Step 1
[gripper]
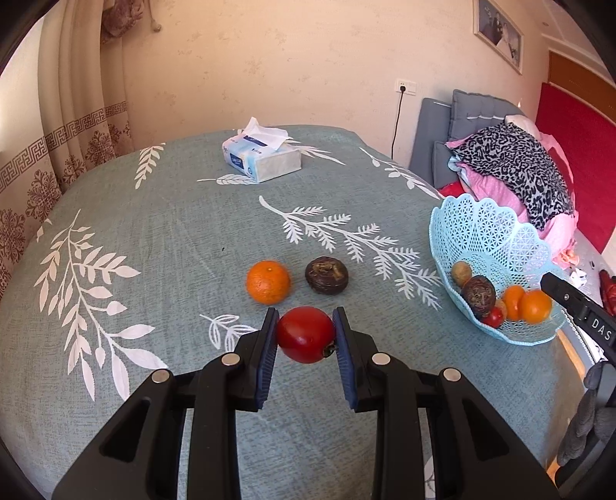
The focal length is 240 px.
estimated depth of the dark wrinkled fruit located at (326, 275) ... 214 mm.
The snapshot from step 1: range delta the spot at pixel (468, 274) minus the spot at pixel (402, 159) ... -1260 mm.
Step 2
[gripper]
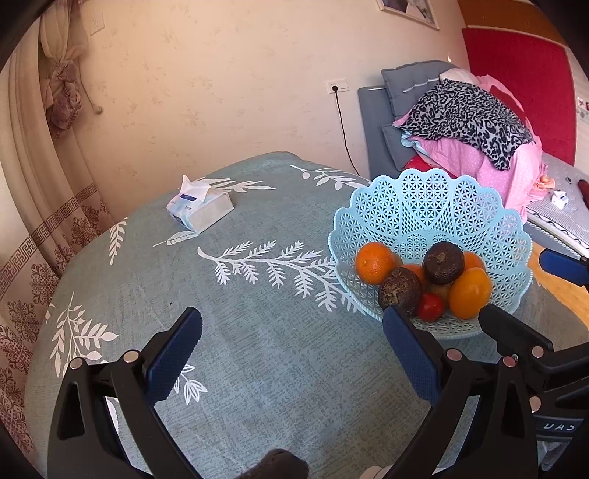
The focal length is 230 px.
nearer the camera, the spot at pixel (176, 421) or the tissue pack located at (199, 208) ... The spot at pixel (176, 421).
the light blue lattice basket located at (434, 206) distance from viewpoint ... 247 mm.
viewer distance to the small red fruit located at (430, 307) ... 155 mm.
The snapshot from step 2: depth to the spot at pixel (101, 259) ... 400 mm.
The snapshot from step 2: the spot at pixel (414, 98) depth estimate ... 1166 mm.
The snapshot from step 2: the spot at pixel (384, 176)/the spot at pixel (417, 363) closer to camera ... The spot at pixel (417, 363).
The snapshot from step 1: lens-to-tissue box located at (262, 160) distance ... 339 mm.
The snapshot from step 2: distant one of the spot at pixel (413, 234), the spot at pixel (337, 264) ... The spot at pixel (413, 234).
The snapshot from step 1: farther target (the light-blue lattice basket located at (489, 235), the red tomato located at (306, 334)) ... The light-blue lattice basket.
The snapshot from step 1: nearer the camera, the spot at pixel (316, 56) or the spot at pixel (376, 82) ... The spot at pixel (316, 56).
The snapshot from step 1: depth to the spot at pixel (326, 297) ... 221 mm.
